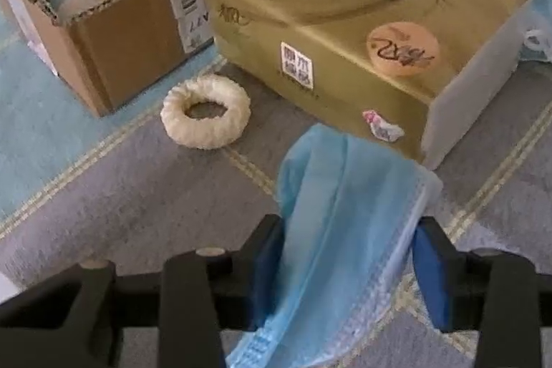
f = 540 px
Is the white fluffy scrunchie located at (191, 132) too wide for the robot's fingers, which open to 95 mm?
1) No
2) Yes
1)
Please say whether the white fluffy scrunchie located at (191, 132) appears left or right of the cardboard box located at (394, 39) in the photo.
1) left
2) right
1)
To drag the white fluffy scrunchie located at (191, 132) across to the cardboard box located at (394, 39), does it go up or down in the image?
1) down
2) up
2)
